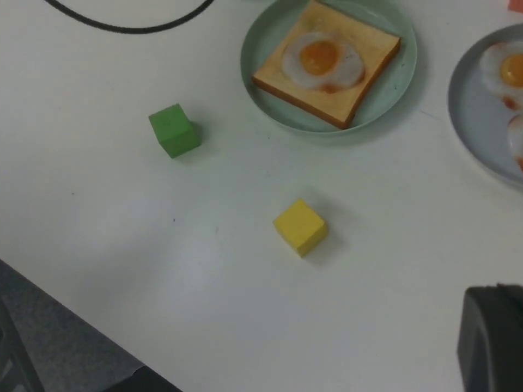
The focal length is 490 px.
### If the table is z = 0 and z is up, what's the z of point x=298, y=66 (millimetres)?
about 22 mm

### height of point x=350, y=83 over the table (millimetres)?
about 21 mm

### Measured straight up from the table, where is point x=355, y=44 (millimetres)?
about 19 mm

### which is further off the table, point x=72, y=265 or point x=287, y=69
point x=287, y=69

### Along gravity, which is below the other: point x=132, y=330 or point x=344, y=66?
point x=132, y=330

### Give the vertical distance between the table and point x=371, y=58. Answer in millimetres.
about 20 mm

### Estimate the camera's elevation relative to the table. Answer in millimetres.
about 452 mm

